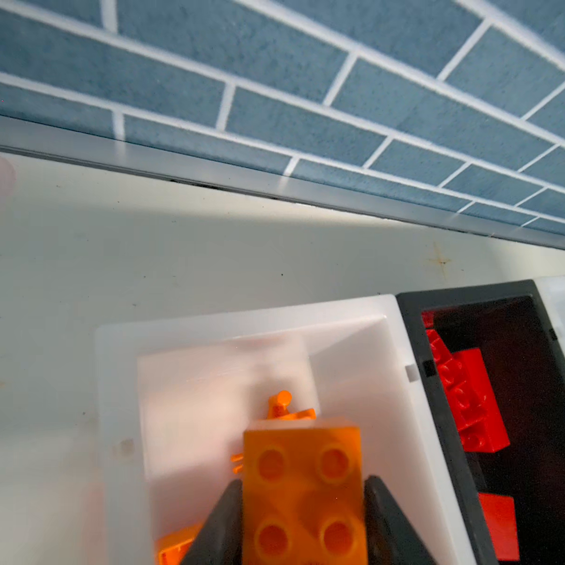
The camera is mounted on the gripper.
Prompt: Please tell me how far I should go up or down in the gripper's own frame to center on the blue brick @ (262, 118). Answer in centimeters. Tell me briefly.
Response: It's 9.5 cm up.

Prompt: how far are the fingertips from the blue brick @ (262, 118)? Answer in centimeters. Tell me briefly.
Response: 21.0 cm, roughly.

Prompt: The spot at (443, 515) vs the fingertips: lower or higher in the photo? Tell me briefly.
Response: The spot at (443, 515) is lower in the photo.

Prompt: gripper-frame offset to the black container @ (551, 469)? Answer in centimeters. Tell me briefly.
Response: Move 15.5 cm right, 8.8 cm down and 7.0 cm forward.

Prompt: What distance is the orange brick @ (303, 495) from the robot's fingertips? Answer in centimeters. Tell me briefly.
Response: Something like 1.5 cm.

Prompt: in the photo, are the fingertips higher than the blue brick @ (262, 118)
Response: No.

